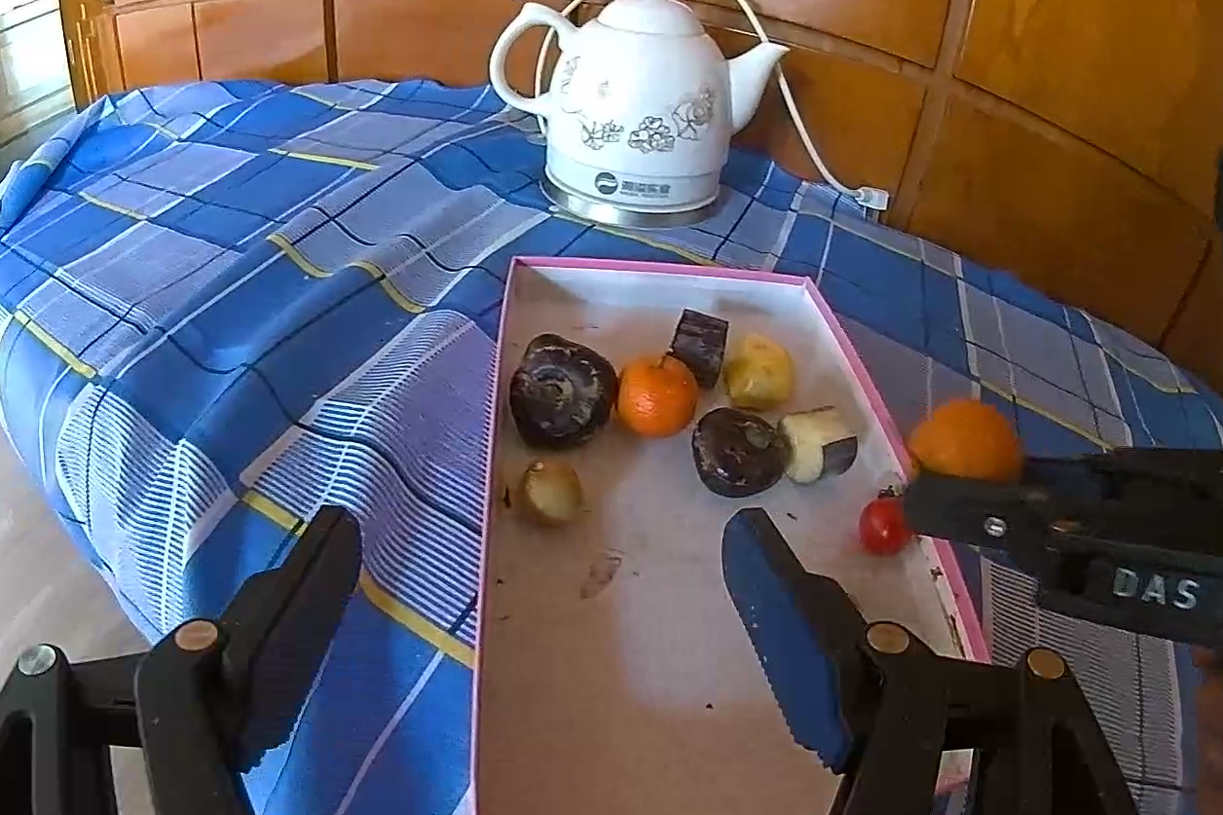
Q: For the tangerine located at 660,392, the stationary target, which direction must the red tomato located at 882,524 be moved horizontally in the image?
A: left
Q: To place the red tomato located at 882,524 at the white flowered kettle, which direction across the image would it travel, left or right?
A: left
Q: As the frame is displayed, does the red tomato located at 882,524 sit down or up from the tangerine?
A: down
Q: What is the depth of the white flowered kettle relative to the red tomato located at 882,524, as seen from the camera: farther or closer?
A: farther
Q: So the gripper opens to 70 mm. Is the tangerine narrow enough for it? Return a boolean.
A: true
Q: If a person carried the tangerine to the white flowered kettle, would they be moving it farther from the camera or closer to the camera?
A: farther
